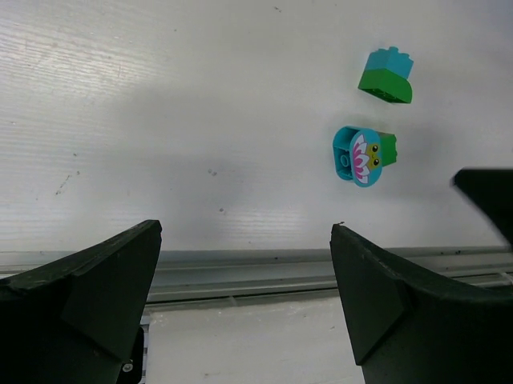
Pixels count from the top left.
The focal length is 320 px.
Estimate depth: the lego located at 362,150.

12.7 in.

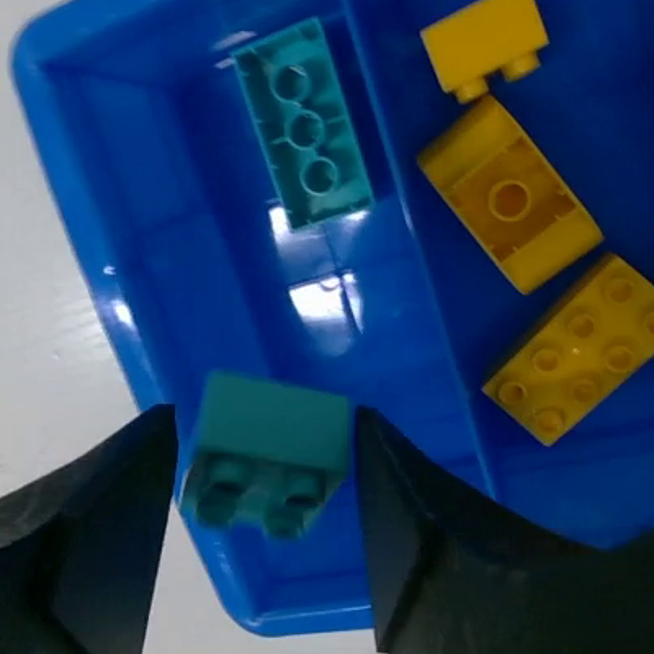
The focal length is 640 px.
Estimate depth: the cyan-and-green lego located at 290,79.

8.4 in.

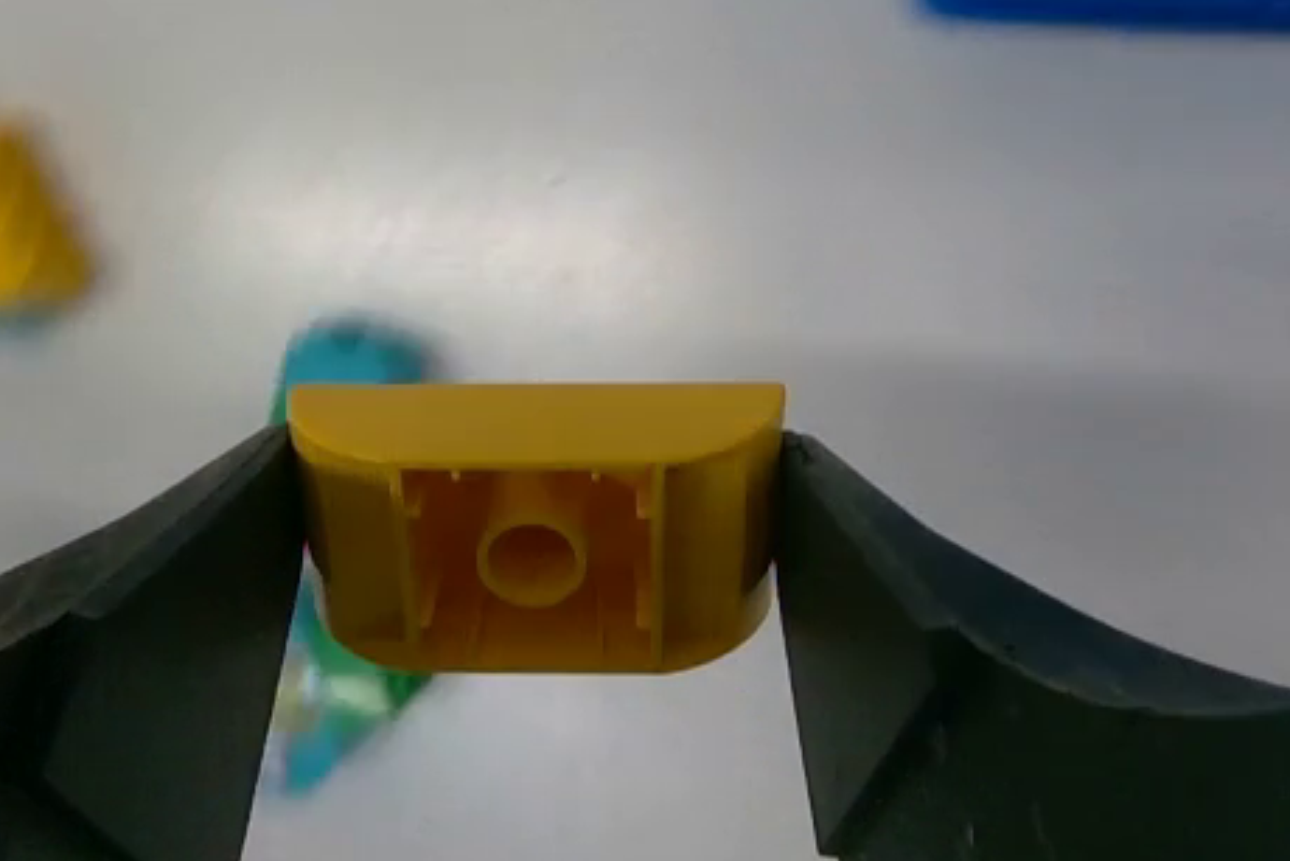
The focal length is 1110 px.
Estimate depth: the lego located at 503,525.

4.9 in.

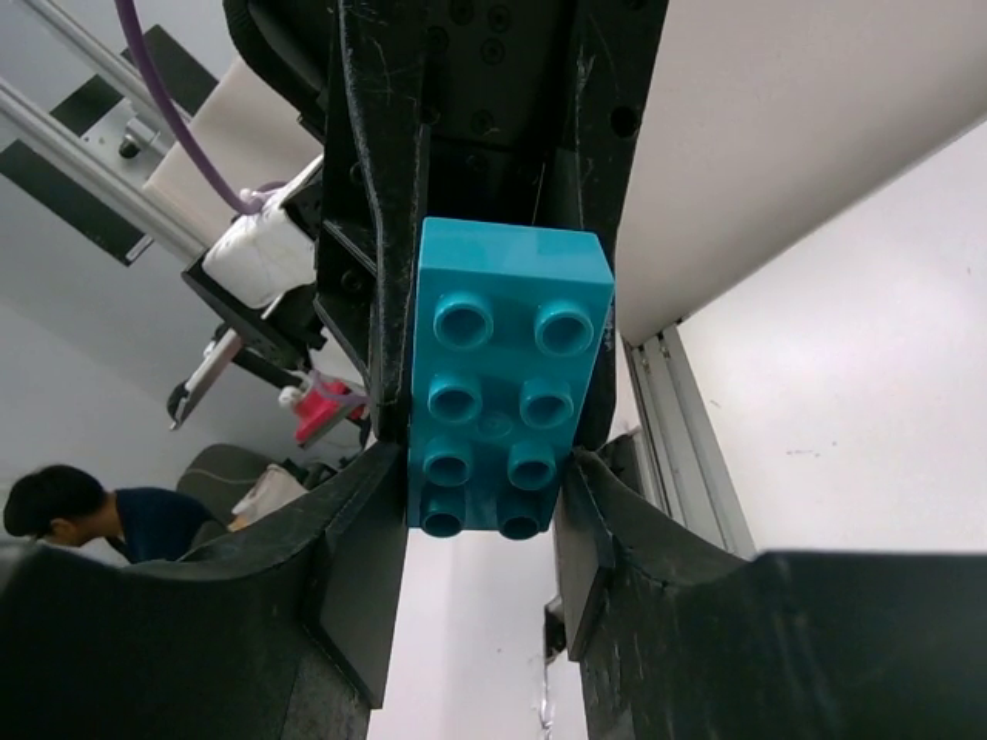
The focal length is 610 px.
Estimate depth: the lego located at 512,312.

3.8 in.

